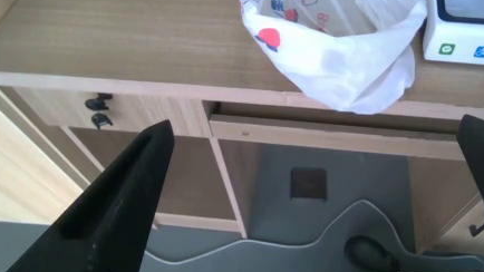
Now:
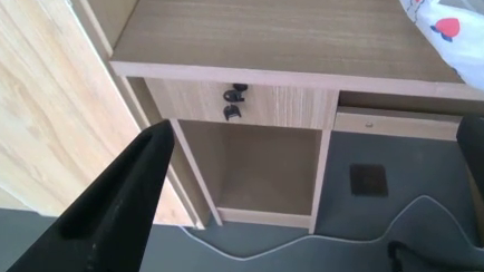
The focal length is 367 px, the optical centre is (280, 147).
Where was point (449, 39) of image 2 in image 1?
[275, 49]
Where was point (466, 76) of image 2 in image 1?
[300, 86]
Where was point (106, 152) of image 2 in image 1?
[4, 157]
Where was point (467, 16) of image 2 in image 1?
[287, 26]
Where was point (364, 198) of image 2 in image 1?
[301, 203]
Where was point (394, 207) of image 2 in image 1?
[330, 212]
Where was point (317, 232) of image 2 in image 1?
[250, 236]
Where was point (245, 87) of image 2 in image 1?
[110, 96]
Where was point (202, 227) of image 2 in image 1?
hidden
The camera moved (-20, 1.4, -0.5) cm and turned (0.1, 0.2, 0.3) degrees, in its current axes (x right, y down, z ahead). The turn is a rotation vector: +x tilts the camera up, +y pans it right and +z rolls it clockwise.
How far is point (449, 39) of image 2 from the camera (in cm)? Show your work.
Same point in image 1: (275, 49)
Lens distortion: small
With the camera's turn undone = (275, 49) rotated by (-0.1, -0.2, -0.3) degrees = (273, 50)
Disparity in x = 273 - 449 = -176 px
Pixels from centre = 273 - 280 = -7 px
Depth = (focal length × move right - pixels from centre × move ahead) / disparity = (367 × (-20) - (-7) × (-0.5)) / (-176) = (-7340 - 3.5) / (-176) = -7343.5 / (-176) = 41.7 cm
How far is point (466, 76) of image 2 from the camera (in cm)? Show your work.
Same point in image 1: (300, 86)
Lens distortion: small
With the camera's turn undone = (300, 86) rotated by (-0.1, -0.2, -0.3) degrees = (298, 87)
Disparity in x = 298 - 466 = -168 px
Pixels from centre = 298 - 280 = 18 px
Depth = (focal length × move right - pixels from centre × move ahead) / disparity = (367 × (-20) - 18 × (-0.5)) / (-168) = (-7340 - (-9)) / (-168) = -7331 / (-168) = 43.6 cm
